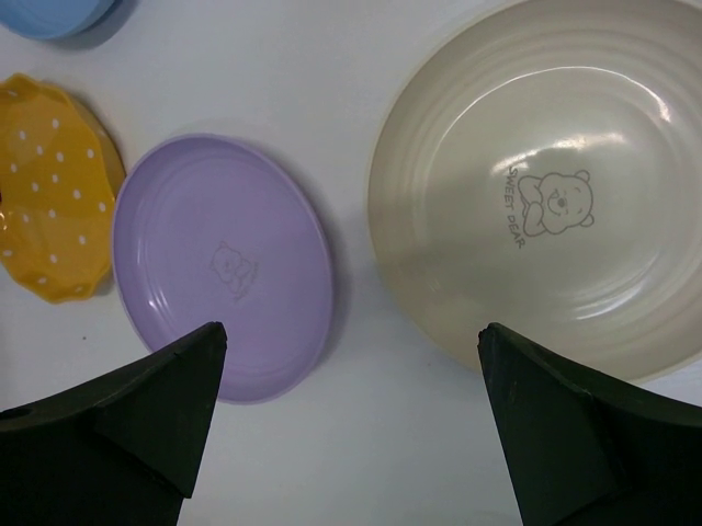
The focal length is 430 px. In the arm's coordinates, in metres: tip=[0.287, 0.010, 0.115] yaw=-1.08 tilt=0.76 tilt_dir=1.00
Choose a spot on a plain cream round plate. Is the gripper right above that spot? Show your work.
Plain cream round plate: at (534, 192)
Spot straight below the gripper: (439, 263)
Gap right in the image ≈ 0.049 m
Gap up in the image ≈ 0.043 m
Image right, in the arm's axes = (cos(yaw), sin(yaw)) = (cos(-1.08), sin(-1.08)) = (0.471, -0.882)
Image up, in the arm's axes = (-sin(yaw), cos(yaw)) = (0.882, 0.471)
Move = gap right · image right + gap up · image up = 0.049 · (0.471, -0.882) + 0.043 · (0.882, 0.471) = (0.061, -0.023) m
Goal = tip + move = (0.287, 0.010) + (0.061, -0.023) = (0.348, -0.013) m
Distance to move = √(0.061² + (-0.023)²) = 0.065 m
Lined up (within 0.02 m)? 0.065 ≥ 0.02, so no
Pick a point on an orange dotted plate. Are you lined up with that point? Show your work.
Orange dotted plate: at (61, 172)
Spot straight below the gripper: (439, 263)
Gap right in the image ≈ -0.337 m
Gap up in the image ≈ 0.057 m
Image right, in the arm's axes = (cos(yaw), sin(yaw)) = (cos(-1.08), sin(-1.08)) = (0.471, -0.882)
Image up, in the arm's axes = (-sin(yaw), cos(yaw)) = (0.882, 0.471)
Move = gap right · image right + gap up · image up = -0.337 · (0.471, -0.882) + 0.057 · (0.882, 0.471) = (-0.108, 0.324) m
Goal = tip + move = (0.287, 0.010) + (-0.108, 0.324) = (0.179, 0.334) m
Distance to move = √((-0.108)² + 0.324²) = 0.342 m
Lined up (within 0.02 m)? 0.342 ≥ 0.02, so no
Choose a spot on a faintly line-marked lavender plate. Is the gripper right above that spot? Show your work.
Faintly line-marked lavender plate: at (217, 236)
Spot straight below the gripper: (439, 263)
Gap right in the image ≈ -0.169 m
Gap up in the image ≈ 0.009 m
Image right, in the arm's axes = (cos(yaw), sin(yaw)) = (cos(-1.08), sin(-1.08)) = (0.471, -0.882)
Image up, in the arm's axes = (-sin(yaw), cos(yaw)) = (0.882, 0.471)
Move = gap right · image right + gap up · image up = -0.169 · (0.471, -0.882) + 0.009 · (0.882, 0.471) = (-0.072, 0.153) m
Goal = tip + move = (0.287, 0.010) + (-0.072, 0.153) = (0.215, 0.163) m
Distance to move = √((-0.072)² + 0.153²) = 0.169 m
Lined up (within 0.02 m)? 0.169 ≥ 0.02, so no
